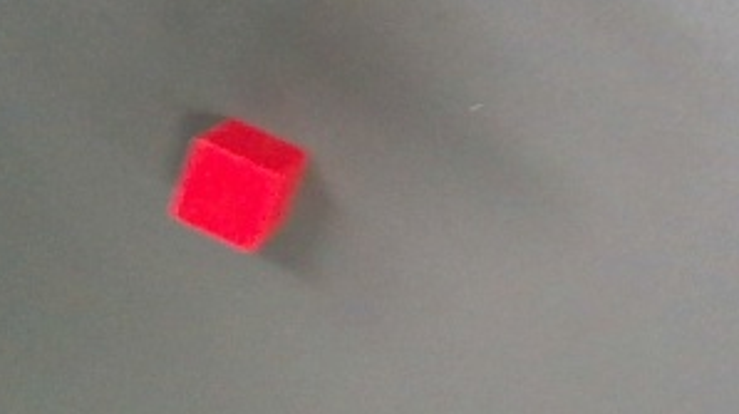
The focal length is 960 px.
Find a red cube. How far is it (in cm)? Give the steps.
Location: (241, 172)
Edges: (214, 236), (262, 130)
Size in the image = √((262 - 214)² + (236 - 130)²) = 116 px
Real size ≈ 4.7 cm
Depth = focal length · real size / size in the image = 960 · 4.7 / 116 = 38.9 cm
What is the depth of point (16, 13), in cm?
40.8
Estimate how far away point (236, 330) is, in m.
0.425
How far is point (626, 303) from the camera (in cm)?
40.1
